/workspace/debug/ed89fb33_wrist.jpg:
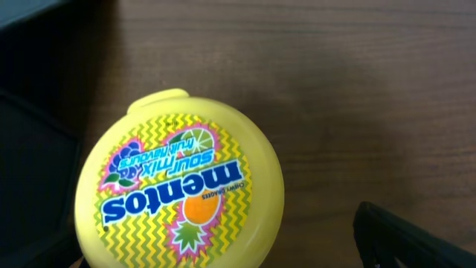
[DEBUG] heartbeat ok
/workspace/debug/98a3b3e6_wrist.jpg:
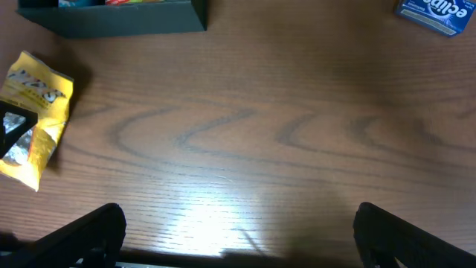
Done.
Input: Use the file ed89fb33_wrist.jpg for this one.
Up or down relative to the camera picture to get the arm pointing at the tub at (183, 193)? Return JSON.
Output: {"result": "up"}
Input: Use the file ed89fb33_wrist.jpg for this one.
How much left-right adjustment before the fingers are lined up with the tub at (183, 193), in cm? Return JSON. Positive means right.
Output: {"right_cm": -1.2}
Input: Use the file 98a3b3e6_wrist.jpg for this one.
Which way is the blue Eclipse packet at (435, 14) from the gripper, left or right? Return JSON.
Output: {"result": "right"}
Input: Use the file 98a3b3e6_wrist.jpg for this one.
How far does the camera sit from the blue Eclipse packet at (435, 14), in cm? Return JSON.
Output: {"result_cm": 28.4}
